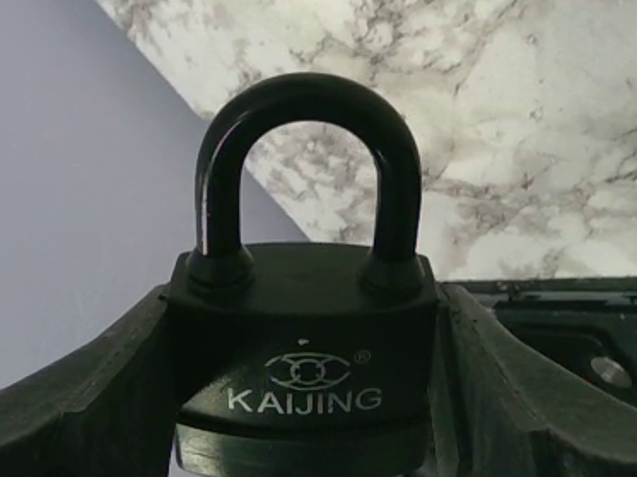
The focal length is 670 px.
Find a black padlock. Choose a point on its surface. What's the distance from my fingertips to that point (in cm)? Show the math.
Where the fingertips would meet: at (318, 303), depth ~ 14.9 cm
Black padlock: at (303, 339), depth ~ 12.8 cm
Forward = object depth - fingertip depth = 12.8 - 14.9 = -2.1 cm
Right of the fingertips ~ -0.2 cm
Down from the fingertips ~ 0.4 cm
Total distance = sqrt(forward**2 + right**2 + down**2) = sqrt((-2.1)**2 + (-0.2)**2 + 0.4**2) = 2.1 cm
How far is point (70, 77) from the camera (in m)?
0.685
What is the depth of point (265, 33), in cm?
46.8
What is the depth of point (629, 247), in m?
0.363
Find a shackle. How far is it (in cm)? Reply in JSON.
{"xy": [292, 98], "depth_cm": 11.8}
